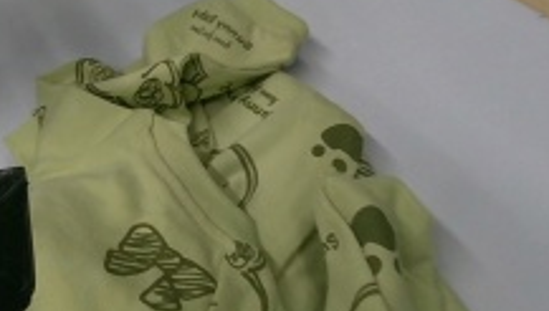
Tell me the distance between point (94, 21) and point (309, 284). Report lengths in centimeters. 25.5 cm
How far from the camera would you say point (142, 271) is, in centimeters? 20.1 cm
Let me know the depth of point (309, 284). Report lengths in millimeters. 236 mm
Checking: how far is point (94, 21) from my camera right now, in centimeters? 38.4 cm
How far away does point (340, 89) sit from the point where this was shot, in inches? 12.6 in
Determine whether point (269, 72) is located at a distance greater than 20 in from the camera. no
